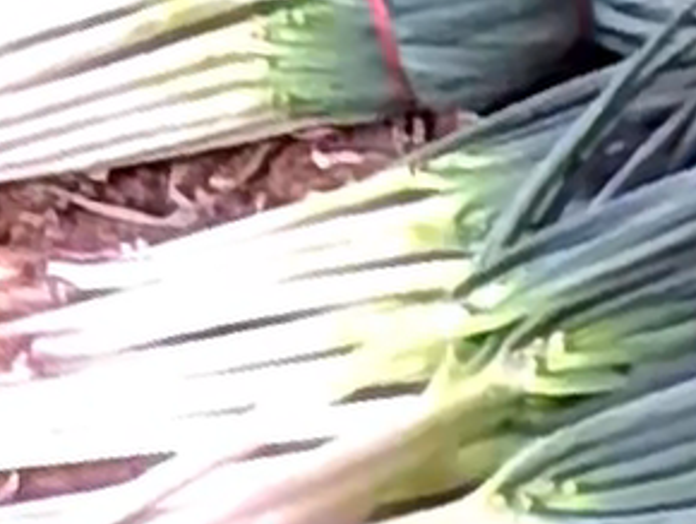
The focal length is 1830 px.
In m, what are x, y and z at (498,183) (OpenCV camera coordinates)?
(0.117, -0.061, 1.419)

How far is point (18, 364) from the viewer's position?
137.0 cm

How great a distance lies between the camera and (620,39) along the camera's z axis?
1.555 m

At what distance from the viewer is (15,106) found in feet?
5.202

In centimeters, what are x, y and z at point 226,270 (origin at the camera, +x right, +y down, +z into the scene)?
(-9.4, 0.6, 142.9)

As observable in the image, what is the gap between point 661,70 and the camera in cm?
149.8

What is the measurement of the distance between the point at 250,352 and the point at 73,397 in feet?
0.436

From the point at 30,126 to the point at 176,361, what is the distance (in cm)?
32.9

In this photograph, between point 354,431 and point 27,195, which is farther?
point 27,195

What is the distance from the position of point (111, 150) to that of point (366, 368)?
390 mm

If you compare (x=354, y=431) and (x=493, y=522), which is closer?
(x=493, y=522)

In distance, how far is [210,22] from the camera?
4.991 feet

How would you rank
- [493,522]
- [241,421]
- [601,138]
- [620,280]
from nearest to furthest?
[493,522] < [620,280] < [241,421] < [601,138]

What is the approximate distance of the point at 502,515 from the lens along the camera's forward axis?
107.9 cm

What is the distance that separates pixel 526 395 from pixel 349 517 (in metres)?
0.134

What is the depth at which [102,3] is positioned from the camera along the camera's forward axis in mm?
1586

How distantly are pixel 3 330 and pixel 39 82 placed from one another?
272 mm

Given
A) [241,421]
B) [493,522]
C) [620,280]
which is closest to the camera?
[493,522]

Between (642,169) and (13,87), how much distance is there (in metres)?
0.591

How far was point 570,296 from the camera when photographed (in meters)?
1.173

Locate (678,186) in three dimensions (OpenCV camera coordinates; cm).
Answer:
(22.6, -5.2, 124.1)

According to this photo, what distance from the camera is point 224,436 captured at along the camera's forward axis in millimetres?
1314

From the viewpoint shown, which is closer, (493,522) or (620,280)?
(493,522)
